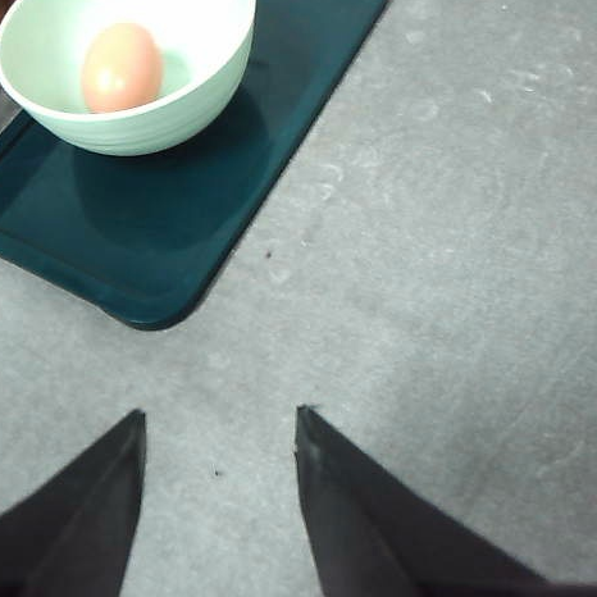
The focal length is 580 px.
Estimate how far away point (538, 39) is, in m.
0.318
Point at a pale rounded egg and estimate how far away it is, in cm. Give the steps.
Pixel: (123, 59)
Edge pixels: (82, 67), (162, 67)
Size in the image = 162 - 82 = 80 px
Actual size ≈ 4.1 cm
Distance from the camera = focal length * actual size / size in the image = 580 * 4.1 / 80 = 29.7 cm
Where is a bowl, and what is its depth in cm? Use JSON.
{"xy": [200, 21], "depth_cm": 32.7}
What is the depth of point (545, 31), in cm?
31.9
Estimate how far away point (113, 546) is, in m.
0.097
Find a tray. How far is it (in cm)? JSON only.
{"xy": [132, 232], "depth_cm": 30.0}
